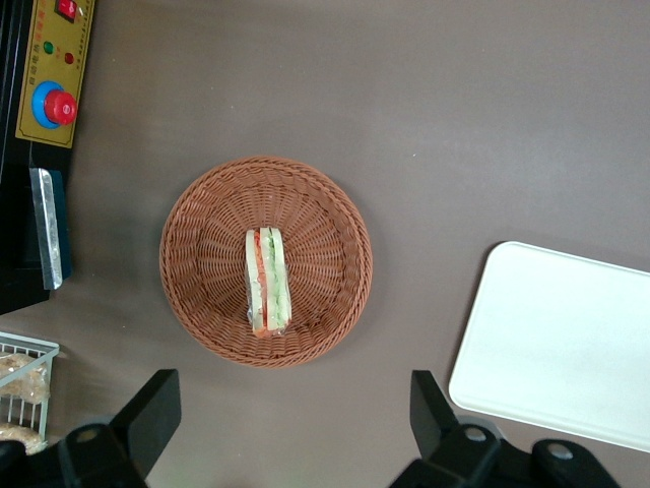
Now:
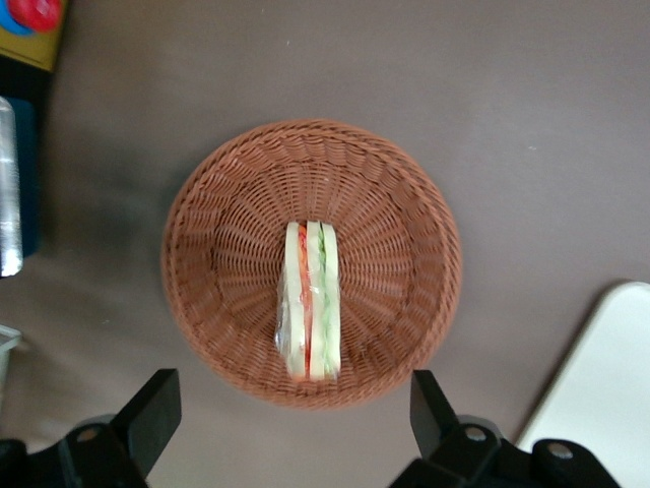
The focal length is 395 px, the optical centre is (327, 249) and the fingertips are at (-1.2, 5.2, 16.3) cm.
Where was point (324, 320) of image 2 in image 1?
[275, 292]
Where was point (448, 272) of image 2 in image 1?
[361, 250]
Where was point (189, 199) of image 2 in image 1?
[174, 223]
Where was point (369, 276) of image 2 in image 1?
[311, 262]
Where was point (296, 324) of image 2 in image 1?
[255, 297]
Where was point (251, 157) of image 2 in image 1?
[214, 187]
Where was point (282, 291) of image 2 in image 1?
[247, 279]
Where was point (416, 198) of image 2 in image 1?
[332, 201]
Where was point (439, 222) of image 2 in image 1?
[349, 215]
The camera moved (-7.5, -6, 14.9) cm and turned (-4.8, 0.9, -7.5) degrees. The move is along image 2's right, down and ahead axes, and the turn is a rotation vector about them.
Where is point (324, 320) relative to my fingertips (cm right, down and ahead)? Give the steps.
Match in image 1: (275, 292)
Lens distortion: small
Corrected for the turn = (275, 292) rotated by (4.8, -0.9, 7.5) degrees = (266, 251)
Shift in y = 251 - 320 = -69 px
Pixels from centre = 251 - 249 = 2 px
Depth = (focal length · move down - pixels from centre · move ahead) / shift = (395 · (-6) - 2 · 14.9) / (-69) = (-2370 - 29.8) / (-69) = -2399.8 / (-69) = 34.8 cm
Right of the camera = (x - centre x) · depth / focal length = (324 - 327) · 34.8 / 395 = -0.3 cm
Down from the camera = (y - centre y) · depth / focal length = (320 - 249) · 34.8 / 395 = 6.3 cm
From the fingertips = (right, down, depth) - fingertips = (-0.3, 6.3, 34.8) - (-1.2, 5.2, 16.3) = (0.9, 1.1, 18.5) cm
Between the fingers? no
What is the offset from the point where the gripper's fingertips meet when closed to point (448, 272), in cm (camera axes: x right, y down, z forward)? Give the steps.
Match in image 1: (361, 250)
Lens distortion: small
Corrected for the turn = (361, 250) rotated by (4.8, -0.9, 7.5) degrees = (357, 221)
Shift in x = 357 - 448 = -91 px
Pixels from centre = 357 - 327 = 30 px
Depth = (focal length · move right - pixels from centre · move ahead) / shift = (395 · (-7.5) - 30 · 14.9) / (-91) = (-2962.5 - 447) / (-91) = -3409.5 / (-91) = 37.5 cm
Right of the camera = (x - centre x) · depth / focal length = (448 - 327) · 37.5 / 395 = 11.5 cm
Down from the camera = (y - centre y) · depth / focal length = (272 - 249) · 37.5 / 395 = 2.2 cm
From the fingertips = (right, down, depth) - fingertips = (11.5, 2.2, 37.5) - (-1.2, 5.2, 16.3) = (12.7, -3.0, 21.2) cm
Between the fingers? no
